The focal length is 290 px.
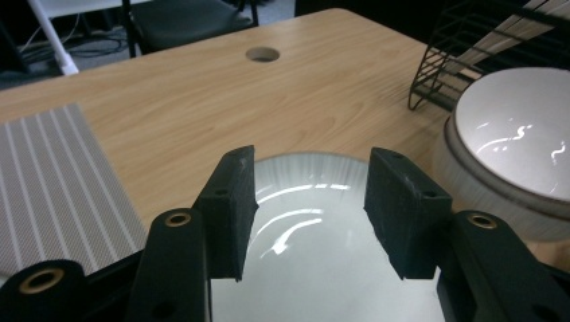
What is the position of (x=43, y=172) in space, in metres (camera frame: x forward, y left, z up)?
(0.249, 0.207, -0.010)

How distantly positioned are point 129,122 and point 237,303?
224 mm

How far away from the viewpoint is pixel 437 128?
326 mm

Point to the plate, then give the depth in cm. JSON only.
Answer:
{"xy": [316, 269], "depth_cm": 19.7}

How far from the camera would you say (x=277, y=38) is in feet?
1.522

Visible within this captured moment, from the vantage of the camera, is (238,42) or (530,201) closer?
(530,201)

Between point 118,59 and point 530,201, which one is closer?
point 530,201

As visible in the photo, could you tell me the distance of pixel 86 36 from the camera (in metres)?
1.660

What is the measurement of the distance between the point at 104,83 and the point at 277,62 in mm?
221

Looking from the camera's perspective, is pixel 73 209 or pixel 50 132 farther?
pixel 50 132

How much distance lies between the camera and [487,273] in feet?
0.166

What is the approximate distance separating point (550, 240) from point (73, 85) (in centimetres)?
47.0

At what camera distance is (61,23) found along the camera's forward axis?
5.027ft

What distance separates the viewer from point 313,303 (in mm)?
181

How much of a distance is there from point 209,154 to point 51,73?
1.645 metres

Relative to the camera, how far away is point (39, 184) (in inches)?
9.44

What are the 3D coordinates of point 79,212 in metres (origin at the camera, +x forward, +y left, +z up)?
(0.224, 0.158, -0.040)

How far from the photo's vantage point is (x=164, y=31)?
2.866 feet
